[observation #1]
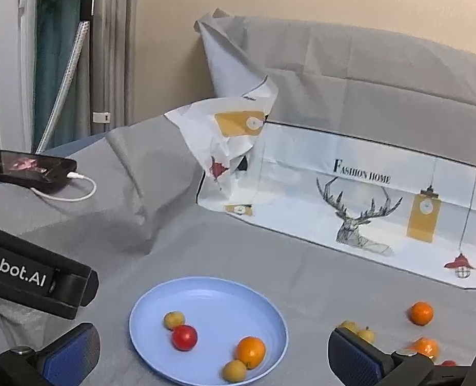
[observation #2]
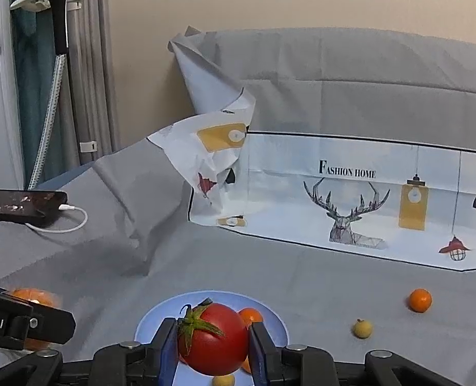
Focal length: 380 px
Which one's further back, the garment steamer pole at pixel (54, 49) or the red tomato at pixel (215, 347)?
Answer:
garment steamer pole
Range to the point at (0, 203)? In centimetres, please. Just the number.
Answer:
48.1
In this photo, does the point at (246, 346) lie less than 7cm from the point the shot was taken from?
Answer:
No
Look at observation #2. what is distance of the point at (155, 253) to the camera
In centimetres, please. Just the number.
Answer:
65.8
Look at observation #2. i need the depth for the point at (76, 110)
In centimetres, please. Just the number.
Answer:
103.5
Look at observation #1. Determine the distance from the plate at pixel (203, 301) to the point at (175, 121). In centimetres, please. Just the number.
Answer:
37.1
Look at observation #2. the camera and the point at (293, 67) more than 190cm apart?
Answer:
No
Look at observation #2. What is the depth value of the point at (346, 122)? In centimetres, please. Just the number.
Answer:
80.4
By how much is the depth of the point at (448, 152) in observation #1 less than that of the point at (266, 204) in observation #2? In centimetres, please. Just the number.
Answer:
16.5
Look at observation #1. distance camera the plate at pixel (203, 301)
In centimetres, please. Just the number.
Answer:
51.4
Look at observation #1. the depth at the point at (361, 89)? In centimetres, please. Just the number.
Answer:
77.9
